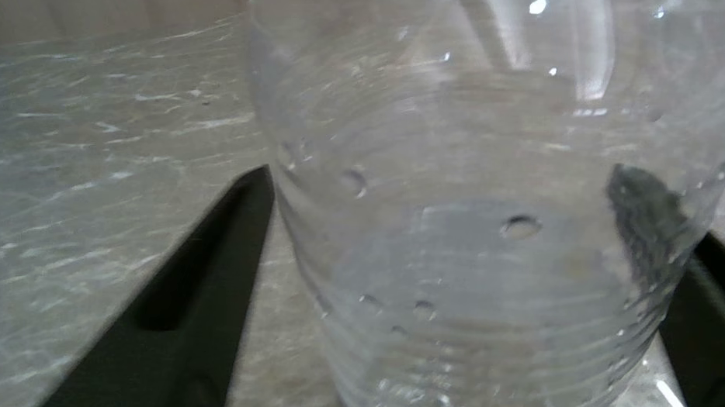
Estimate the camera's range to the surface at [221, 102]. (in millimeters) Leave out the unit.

370

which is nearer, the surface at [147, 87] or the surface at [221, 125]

surface at [221, 125]

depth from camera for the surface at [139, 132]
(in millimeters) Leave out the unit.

348

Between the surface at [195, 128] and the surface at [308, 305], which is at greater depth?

surface at [195, 128]

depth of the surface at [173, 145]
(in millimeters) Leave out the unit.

331

